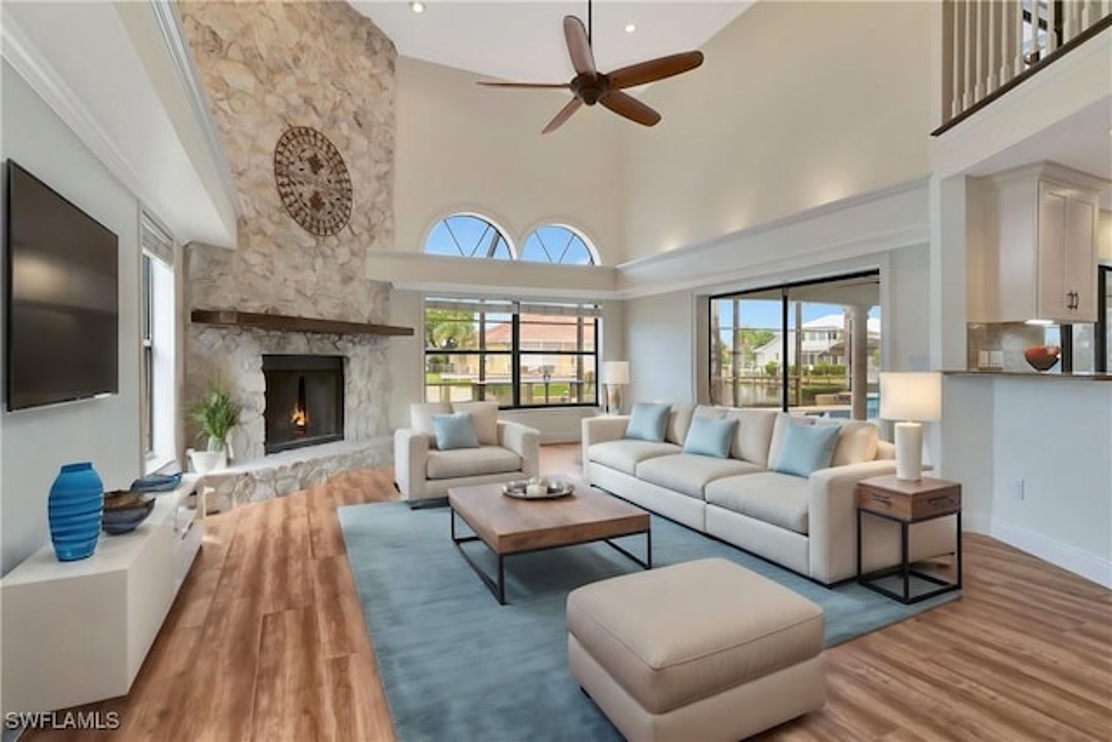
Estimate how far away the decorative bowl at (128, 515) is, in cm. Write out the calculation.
Edges: (101, 511), (152, 511)
Physical size ≈ 23.2 cm
Apparent size = 152 - 101 = 51 px
Focal length ≈ 550 px
Distance = focal length * physical size / apparent size = 550 * 23.2 / 51 = 250.2 cm
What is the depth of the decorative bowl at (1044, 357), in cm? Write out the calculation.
Edges: (1024, 358), (1059, 358)
Physical size ≈ 24.7 cm
Apparent size = 1059 - 1024 = 35 px
Distance = focal length * physical size / apparent size = 550 * 24.7 / 35 = 388.1 cm
